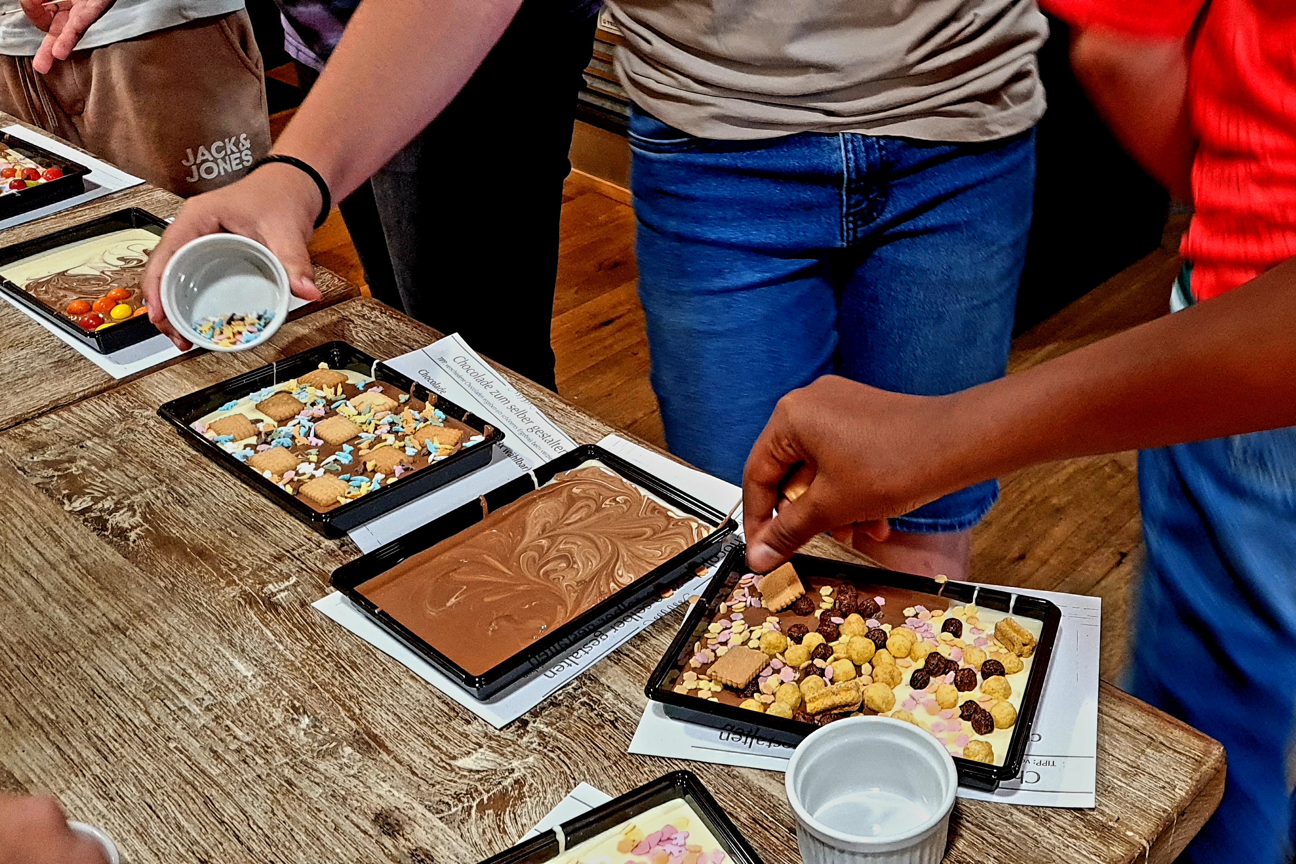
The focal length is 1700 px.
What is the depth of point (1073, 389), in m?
0.79
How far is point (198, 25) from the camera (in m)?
1.65
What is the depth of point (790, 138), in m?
1.09
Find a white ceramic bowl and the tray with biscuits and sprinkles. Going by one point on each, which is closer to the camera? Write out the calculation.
White ceramic bowl: at (225, 287), depth: about 115.3 cm
Tray with biscuits and sprinkles: at (862, 657), depth: about 88.3 cm
Compare the depths: 88.3 < 115.3
Closer to the camera: tray with biscuits and sprinkles
